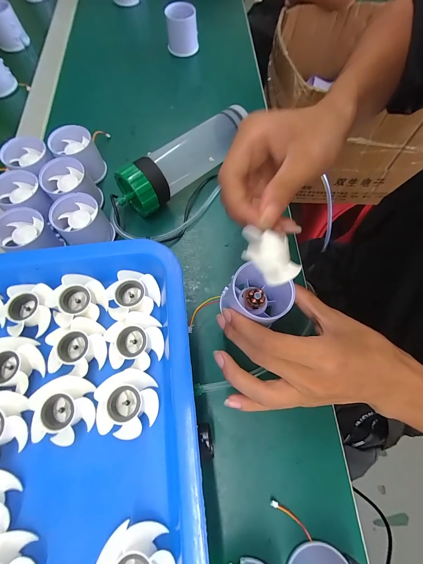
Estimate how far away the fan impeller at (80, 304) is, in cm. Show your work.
Opposite edges: (51, 300), (108, 300)
True span ≈ 4.7 cm
Span in pixels = 108 - 51 = 57 px
Focal length ≈ 260 px
Distance from the camera = focal length * true span / span in pixels = 260 * 4.7 / 57 = 21.4 cm
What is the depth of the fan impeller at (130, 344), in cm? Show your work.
Opposite edges: (105, 340), (164, 340)
True span ≈ 4.6 cm
Span in pixels = 164 - 105 = 59 px
Distance from the camera = focal length * true span / span in pixels = 260 * 4.6 / 59 = 20.3 cm
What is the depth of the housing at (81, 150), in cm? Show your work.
Opposite edges: (50, 134), (107, 172)
True span ≈ 8.8 cm
Span in pixels = sqrt((107 - 50)^2 + (172 - 134)^2) = 69 px
Distance from the camera = focal length * true span / span in pixels = 260 * 8.8 / 69 = 33.2 cm
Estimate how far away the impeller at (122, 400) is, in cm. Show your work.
Opposite edges: (129, 367), (129, 440)
True span ≈ 5.2 cm
Span in pixels = 440 - 367 = 73 px
Distance from the camera = focal length * true span / span in pixels = 260 * 5.2 / 73 = 18.5 cm
